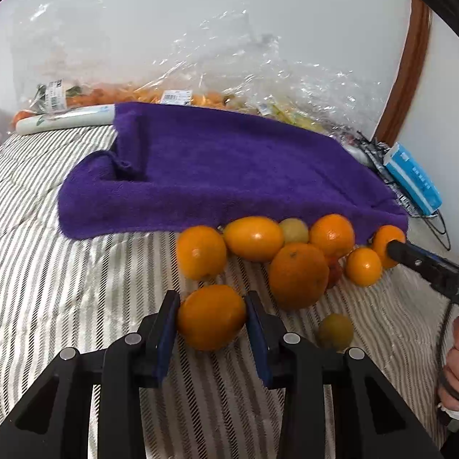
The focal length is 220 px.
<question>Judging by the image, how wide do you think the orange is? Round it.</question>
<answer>roughly 4 centimeters</answer>
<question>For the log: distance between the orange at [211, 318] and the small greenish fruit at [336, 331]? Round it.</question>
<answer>roughly 8 centimeters</answer>
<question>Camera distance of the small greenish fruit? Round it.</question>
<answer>roughly 11 centimeters</answer>
